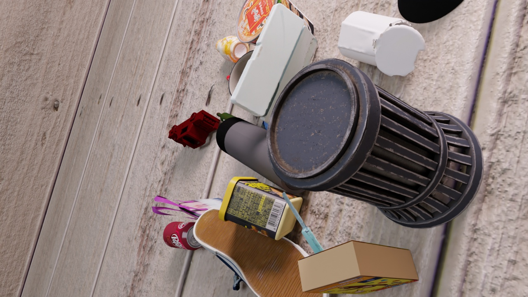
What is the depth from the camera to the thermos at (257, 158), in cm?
73.7
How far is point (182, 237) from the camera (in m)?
0.870
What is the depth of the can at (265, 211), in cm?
63.4
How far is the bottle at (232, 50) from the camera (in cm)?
95.8
